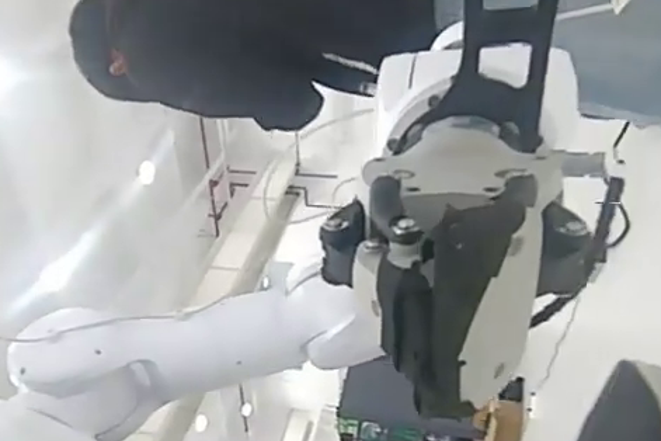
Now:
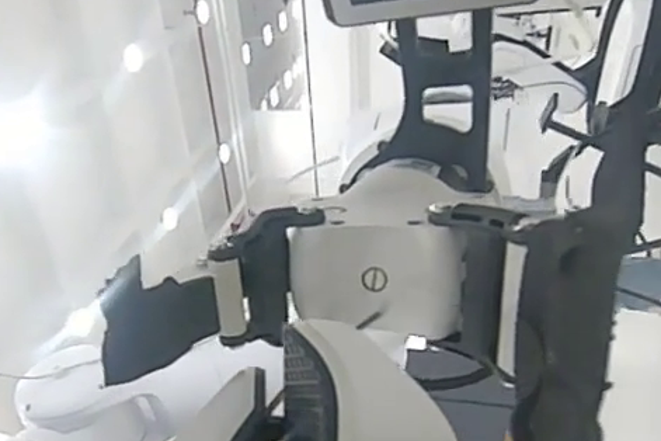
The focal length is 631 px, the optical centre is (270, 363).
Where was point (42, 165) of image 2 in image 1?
[15, 109]
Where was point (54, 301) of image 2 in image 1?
[27, 255]
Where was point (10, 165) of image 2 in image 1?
out of view
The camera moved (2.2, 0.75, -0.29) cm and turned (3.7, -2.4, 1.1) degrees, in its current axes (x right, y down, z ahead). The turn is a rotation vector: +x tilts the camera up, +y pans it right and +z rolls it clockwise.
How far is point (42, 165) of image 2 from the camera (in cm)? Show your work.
In image 1: (15, 109)
Lens distortion: small
With the camera's turn undone = (15, 109) rotated by (-3.7, 2.4, -1.1) degrees = (46, 163)
Parallax in x = 46 − 42 = 4 px, too small to triangulate
Depth ≈ 475.9 cm
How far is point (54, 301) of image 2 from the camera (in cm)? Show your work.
In image 1: (27, 255)
Lens distortion: small
With the camera's turn undone = (27, 255) rotated by (-3.7, 2.4, -1.1) degrees = (57, 302)
Parallax in x = 57 − 54 = 3 px, too small to triangulate
Depth ≈ 503.8 cm
